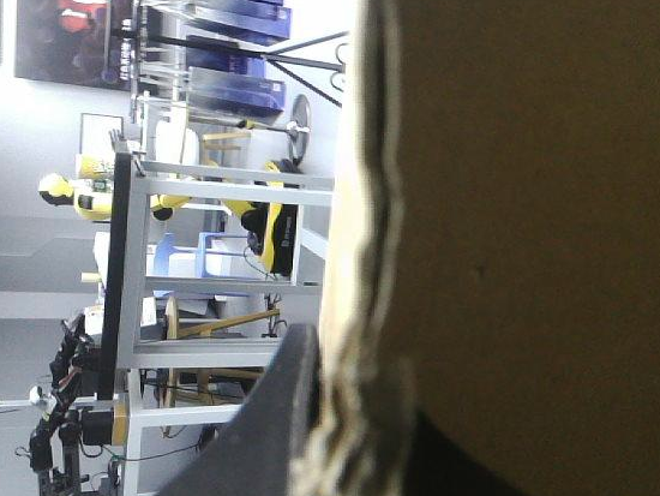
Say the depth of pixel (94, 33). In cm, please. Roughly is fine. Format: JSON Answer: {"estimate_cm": 467}
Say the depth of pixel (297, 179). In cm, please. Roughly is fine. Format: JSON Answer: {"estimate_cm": 304}
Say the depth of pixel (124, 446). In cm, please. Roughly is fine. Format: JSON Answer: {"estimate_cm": 193}
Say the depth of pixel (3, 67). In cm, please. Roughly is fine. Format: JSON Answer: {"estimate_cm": 453}
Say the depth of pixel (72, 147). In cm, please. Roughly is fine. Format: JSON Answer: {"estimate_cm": 486}
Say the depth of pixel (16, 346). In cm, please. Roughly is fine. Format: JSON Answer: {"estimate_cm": 463}
